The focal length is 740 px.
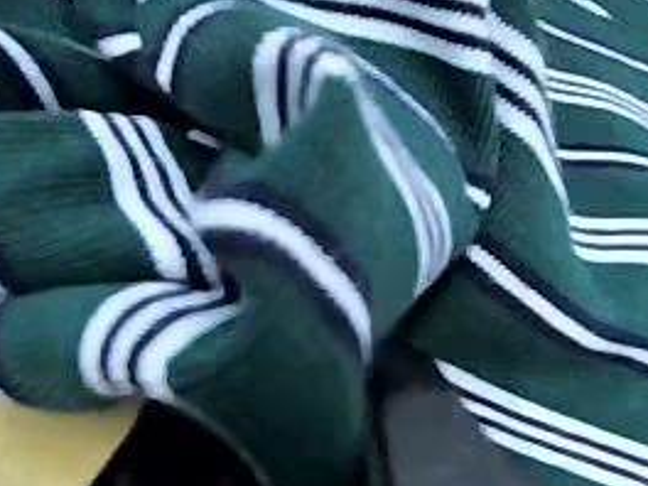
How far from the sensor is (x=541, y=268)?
0.356ft

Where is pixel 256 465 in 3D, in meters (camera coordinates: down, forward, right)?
(0.021, 0.071, -0.006)

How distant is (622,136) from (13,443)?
0.119m

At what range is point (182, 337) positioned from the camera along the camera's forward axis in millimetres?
72

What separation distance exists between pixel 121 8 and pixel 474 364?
7.1cm

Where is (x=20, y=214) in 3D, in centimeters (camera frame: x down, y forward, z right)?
(-0.3, 8.4, -3.4)

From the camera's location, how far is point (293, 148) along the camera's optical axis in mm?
71

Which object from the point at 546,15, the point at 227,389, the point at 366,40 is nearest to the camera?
the point at 227,389

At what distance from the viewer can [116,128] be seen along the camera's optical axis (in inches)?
3.53

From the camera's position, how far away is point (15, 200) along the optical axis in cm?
8.4

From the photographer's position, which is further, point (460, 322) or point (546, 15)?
point (546, 15)

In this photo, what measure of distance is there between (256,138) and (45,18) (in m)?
0.044

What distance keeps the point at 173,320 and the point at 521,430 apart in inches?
2.37

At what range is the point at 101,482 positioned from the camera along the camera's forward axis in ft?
0.223

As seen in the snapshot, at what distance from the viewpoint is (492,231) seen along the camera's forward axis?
10.5 centimetres

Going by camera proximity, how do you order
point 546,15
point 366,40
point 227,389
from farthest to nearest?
point 546,15 → point 366,40 → point 227,389

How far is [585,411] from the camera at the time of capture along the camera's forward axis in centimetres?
11.4

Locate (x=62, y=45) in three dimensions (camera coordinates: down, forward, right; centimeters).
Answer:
(-2.7, 10.2, -3.5)

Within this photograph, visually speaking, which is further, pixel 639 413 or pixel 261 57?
pixel 639 413

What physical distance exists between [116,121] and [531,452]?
0.074 m

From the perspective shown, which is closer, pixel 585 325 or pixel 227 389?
pixel 227 389

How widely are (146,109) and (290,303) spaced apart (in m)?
0.047

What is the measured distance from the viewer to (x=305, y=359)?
6.8 cm
